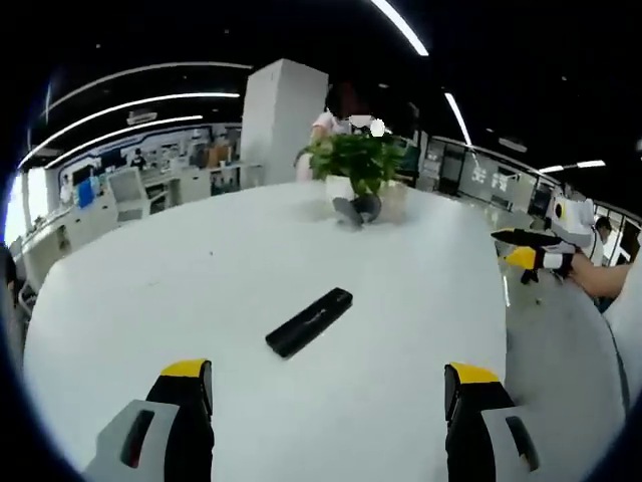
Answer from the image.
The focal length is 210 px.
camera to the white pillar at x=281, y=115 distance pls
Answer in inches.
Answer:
91.3 inches
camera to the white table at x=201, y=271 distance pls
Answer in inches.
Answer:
14.3 inches
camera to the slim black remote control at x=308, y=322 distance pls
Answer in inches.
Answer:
10.7 inches
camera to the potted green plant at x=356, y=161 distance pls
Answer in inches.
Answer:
24.3 inches
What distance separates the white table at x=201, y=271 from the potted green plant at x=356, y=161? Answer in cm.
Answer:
53.7 centimeters
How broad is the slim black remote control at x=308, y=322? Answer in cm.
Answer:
4.0 centimeters
